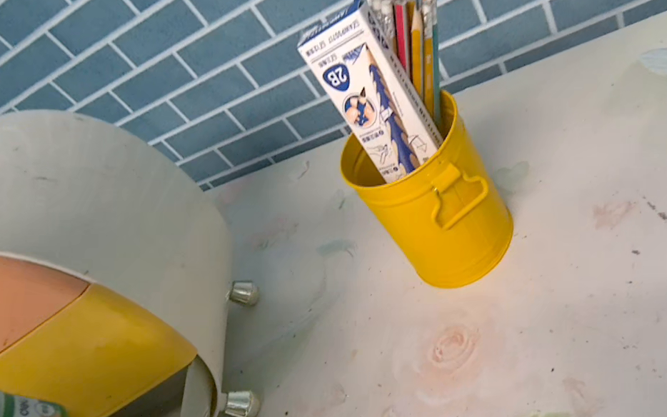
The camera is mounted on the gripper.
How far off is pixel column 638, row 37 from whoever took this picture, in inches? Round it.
17 in
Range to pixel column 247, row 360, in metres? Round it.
0.48 m
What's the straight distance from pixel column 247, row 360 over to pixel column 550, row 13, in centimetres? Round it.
45 cm
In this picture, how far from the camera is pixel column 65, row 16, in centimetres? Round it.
64 cm
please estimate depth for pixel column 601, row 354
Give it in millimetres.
274 mm
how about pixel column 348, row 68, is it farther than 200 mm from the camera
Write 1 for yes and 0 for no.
1
